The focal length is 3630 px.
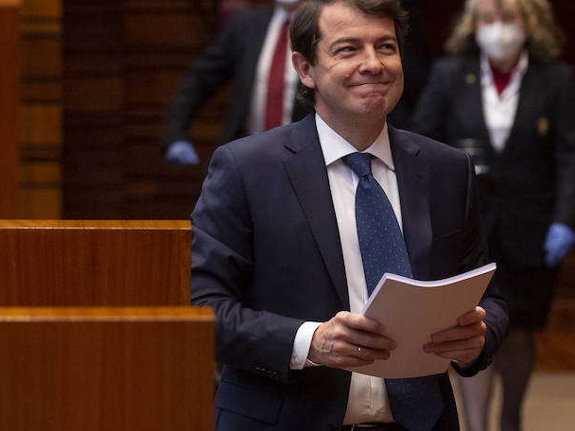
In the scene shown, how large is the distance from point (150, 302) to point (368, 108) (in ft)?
1.93

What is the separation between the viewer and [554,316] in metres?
17.4

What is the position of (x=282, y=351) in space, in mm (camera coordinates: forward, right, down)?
(5352, -8, 200)

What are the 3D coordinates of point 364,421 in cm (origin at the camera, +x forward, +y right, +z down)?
(558, 12, 32)

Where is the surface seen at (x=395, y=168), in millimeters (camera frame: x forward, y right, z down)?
(5790, 173, -75)

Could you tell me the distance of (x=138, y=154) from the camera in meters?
19.5

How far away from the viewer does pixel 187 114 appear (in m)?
12.6

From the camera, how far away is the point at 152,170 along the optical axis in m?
19.6

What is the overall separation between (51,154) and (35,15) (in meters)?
0.63

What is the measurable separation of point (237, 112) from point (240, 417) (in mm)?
6594

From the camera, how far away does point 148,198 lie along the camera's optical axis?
1961 centimetres

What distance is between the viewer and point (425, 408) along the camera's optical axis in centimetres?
556

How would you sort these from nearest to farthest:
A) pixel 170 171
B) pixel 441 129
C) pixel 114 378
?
pixel 114 378 < pixel 441 129 < pixel 170 171

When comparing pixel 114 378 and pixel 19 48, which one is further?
pixel 19 48

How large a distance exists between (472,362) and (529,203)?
6.04 meters

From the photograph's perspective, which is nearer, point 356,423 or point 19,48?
point 356,423

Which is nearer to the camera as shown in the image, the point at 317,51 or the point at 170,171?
the point at 317,51

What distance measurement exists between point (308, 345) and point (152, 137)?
46.4 ft

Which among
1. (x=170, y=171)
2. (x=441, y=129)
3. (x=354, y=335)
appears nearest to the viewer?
(x=354, y=335)

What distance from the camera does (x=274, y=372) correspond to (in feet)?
17.9

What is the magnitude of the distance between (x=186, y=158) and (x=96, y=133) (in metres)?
6.91

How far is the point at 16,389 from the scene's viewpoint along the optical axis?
13.6 ft

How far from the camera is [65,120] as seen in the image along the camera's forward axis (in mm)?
19320
